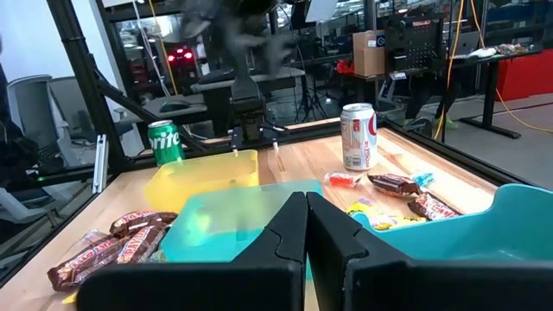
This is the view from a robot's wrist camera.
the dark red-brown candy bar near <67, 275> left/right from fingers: left 267 mm
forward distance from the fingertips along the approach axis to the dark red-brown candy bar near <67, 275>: 163 mm
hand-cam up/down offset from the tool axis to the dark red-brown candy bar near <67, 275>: down 195 mm
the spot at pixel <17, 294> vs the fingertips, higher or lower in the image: lower
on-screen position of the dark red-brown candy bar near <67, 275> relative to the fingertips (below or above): below
